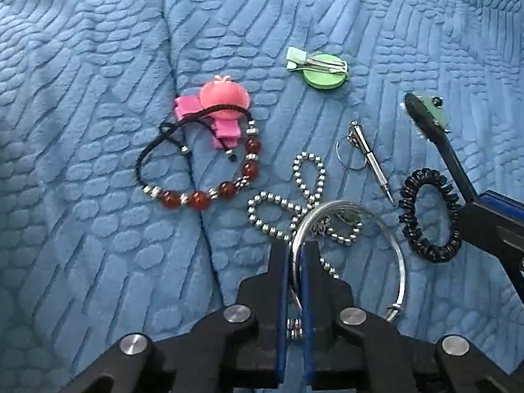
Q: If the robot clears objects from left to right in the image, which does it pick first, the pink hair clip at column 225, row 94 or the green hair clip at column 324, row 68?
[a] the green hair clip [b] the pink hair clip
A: [b] the pink hair clip
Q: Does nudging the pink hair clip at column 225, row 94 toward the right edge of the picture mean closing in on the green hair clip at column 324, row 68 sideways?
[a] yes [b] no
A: [a] yes
